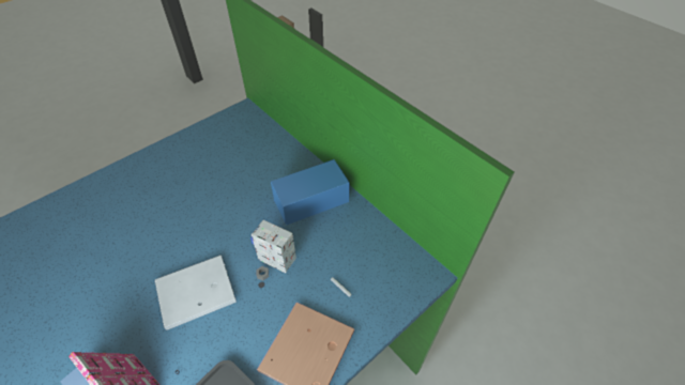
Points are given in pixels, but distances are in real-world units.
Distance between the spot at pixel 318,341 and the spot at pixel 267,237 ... 11.6 inches
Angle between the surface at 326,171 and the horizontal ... 0°
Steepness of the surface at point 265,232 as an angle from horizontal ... 0°
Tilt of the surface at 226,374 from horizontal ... 0°
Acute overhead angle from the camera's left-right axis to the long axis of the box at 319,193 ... 26°
